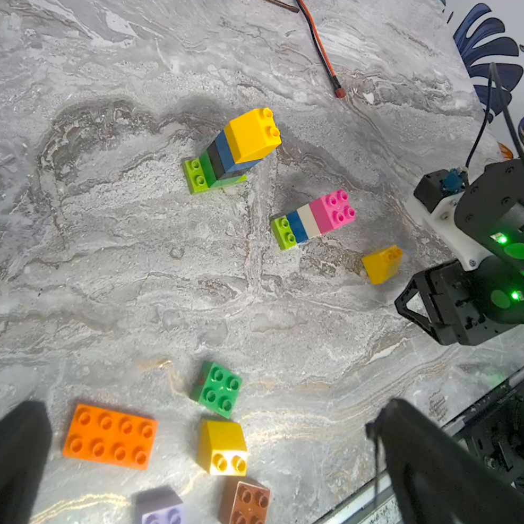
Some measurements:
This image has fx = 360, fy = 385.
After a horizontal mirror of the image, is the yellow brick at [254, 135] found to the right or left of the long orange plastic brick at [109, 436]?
left
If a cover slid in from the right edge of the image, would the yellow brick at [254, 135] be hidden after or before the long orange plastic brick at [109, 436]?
before
